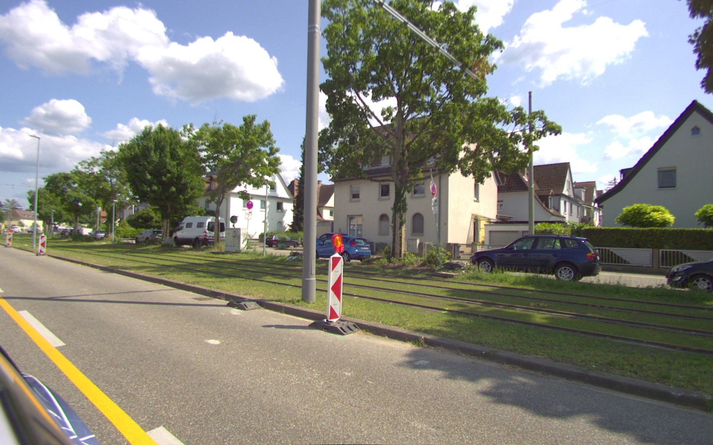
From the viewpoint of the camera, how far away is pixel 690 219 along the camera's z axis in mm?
20886

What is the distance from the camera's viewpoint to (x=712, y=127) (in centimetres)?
2042

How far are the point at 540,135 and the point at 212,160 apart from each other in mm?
25103

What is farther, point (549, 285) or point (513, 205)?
point (513, 205)

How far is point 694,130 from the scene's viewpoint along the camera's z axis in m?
21.1

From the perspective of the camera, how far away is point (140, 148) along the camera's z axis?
3343 centimetres

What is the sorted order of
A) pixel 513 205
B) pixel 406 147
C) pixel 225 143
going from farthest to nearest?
pixel 513 205, pixel 225 143, pixel 406 147

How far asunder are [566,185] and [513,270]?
3839 cm

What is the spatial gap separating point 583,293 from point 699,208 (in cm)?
1698

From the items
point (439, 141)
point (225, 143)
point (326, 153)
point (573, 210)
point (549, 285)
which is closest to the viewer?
point (549, 285)

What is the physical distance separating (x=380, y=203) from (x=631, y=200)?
1745cm

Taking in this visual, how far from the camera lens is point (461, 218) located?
2965 centimetres

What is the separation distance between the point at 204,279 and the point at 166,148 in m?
25.9

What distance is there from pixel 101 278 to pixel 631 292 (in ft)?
51.6

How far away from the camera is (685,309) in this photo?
8114mm

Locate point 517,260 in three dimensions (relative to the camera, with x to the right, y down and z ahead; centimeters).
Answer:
(619, 142, 1379)

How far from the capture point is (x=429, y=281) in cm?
1233

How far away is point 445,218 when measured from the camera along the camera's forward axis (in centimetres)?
2814

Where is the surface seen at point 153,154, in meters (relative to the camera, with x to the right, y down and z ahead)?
(-16.75, -5.55, 31.42)

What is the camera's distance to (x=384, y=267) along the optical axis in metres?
16.5

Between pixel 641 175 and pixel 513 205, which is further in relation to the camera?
pixel 513 205

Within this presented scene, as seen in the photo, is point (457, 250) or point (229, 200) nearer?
point (457, 250)

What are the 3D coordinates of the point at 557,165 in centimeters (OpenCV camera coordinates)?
(2543, -672, 4554)
